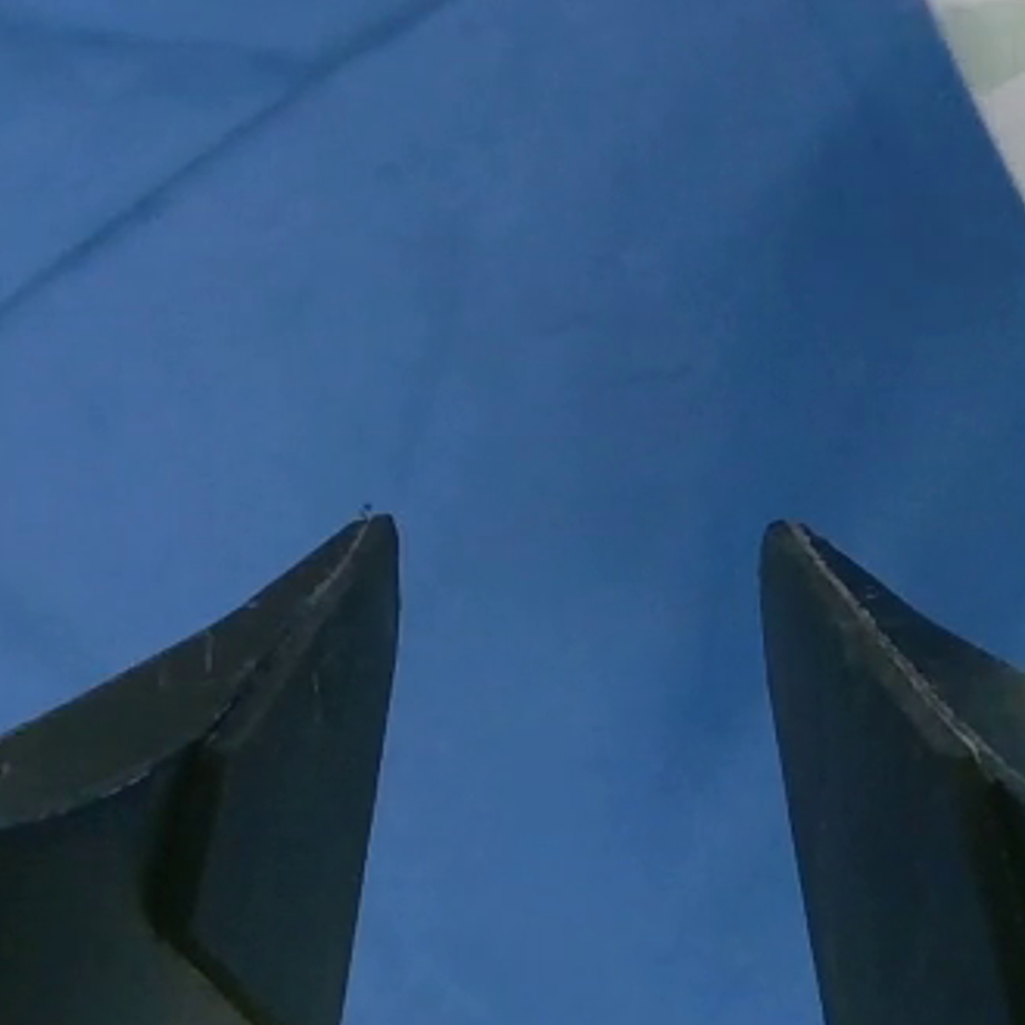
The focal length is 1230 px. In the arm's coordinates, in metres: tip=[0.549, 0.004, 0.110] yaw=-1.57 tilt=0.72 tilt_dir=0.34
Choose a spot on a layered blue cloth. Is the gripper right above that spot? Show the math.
Layered blue cloth: at (506, 263)
Where the gripper would land: (709, 414)
Offset right in the image ≈ -0.038 m
Offset up in the image ≈ 0.028 m
Image right, in the arm's axes = (cos(yaw), sin(yaw)) = (cos(-1.57), sin(-1.57)) = (0.001, -1.000)
Image up, in the arm's axes = (-sin(yaw), cos(yaw)) = (1.000, 0.001)
Move = offset right · image right + offset up · image up = -0.038 · (0.001, -1.000) + 0.028 · (1.000, 0.001) = (0.028, 0.038) m
Target = tip + move = (0.549, 0.004) + (0.028, 0.038) = (0.577, 0.042) m
Length of the move = √(0.028² + 0.038²) = 0.047 m
Lined up (within 0.02 m)? 0.047 ≥ 0.02, so no
